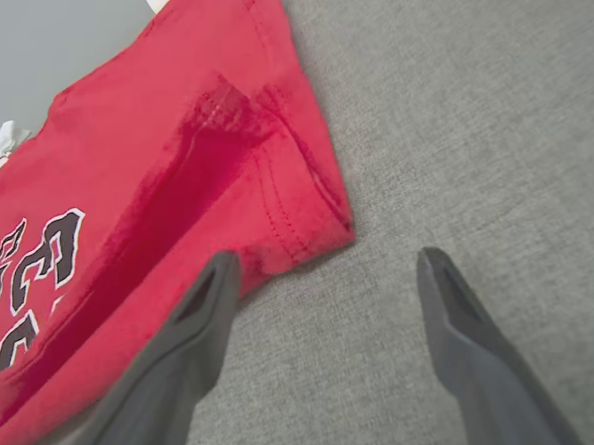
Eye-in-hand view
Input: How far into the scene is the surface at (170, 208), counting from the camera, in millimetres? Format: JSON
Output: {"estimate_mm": 157}
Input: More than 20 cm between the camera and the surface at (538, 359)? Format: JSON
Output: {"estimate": false}
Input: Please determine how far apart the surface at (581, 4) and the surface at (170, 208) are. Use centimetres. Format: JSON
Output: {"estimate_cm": 13.9}
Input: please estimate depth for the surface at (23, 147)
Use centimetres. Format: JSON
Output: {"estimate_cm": 32.9}
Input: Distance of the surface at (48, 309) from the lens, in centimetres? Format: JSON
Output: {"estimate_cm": 22.2}
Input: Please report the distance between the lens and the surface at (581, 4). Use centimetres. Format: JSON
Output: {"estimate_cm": 10.3}
